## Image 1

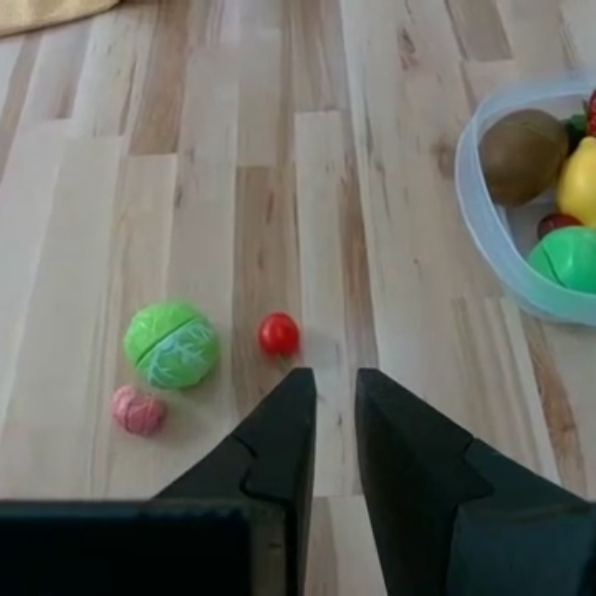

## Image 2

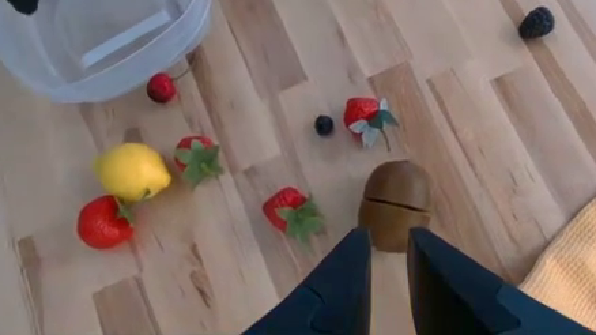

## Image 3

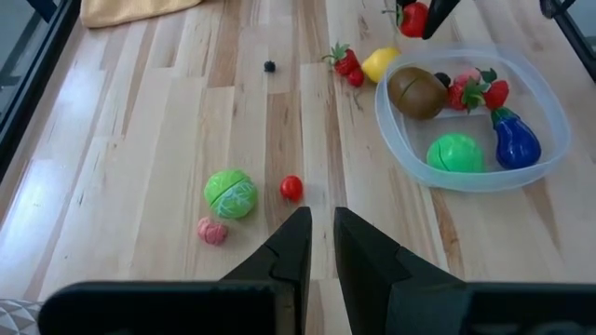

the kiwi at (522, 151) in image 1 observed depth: 31.4 cm
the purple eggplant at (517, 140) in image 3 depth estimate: 30.1 cm
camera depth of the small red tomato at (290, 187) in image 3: 31.2 cm
